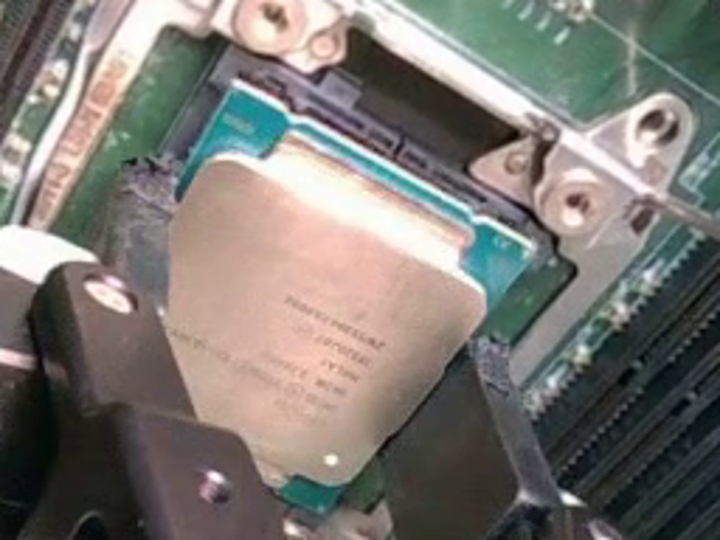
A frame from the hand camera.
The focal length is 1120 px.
Prompt: Find the depth of the point at (x=271, y=68). No need to be exact. Tell me briefly.
Response: Maybe 6 inches.

Prompt: The point at (x=412, y=485) nearer to the lens than the point at (x=532, y=403)?
Response: yes

Prompt: Estimate the distance between the camera and the point at (x=566, y=406). No need to be exact. Answer in a sentence.
Response: That's 7 inches.

Prompt: is the camera less than 3 inches away from the point at (x=46, y=161)
Response: no

